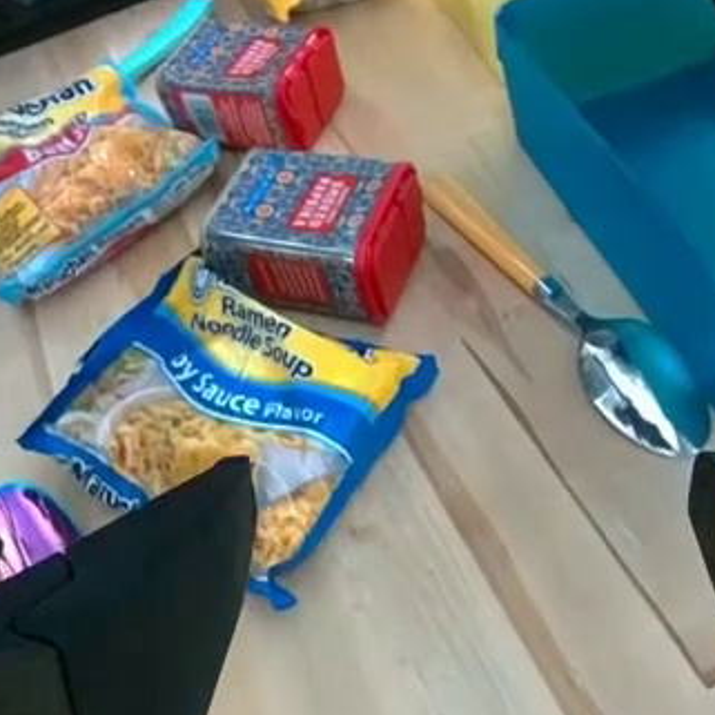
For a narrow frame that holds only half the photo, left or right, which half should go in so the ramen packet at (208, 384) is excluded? Right.
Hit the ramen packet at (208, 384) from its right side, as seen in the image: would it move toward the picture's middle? No.
